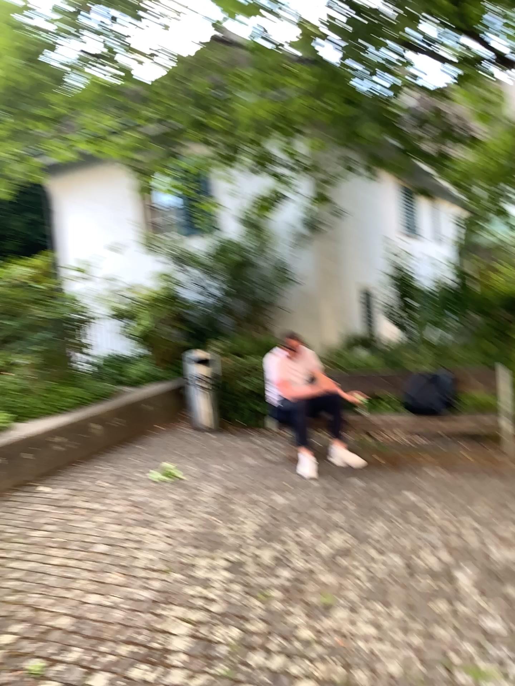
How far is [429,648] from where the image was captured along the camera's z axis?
2078mm

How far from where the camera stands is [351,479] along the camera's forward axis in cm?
395

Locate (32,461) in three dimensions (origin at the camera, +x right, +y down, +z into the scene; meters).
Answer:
(-1.87, 1.05, 4.75)

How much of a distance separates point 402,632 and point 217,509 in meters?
1.65

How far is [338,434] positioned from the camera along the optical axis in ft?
15.9

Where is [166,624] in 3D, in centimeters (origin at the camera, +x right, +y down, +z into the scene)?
(-38, 121, 238)

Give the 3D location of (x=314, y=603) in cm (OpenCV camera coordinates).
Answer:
(25, 115, 244)

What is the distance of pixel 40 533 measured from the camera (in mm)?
3449

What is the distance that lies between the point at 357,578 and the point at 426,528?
0.67 metres

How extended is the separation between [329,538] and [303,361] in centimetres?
198

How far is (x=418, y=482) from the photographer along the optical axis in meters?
3.79

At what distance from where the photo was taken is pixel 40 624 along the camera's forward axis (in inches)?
96.9

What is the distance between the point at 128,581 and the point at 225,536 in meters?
0.63

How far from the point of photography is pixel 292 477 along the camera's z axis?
4129mm

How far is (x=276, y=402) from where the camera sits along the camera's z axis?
4.73 meters

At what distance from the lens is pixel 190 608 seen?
2.49 m
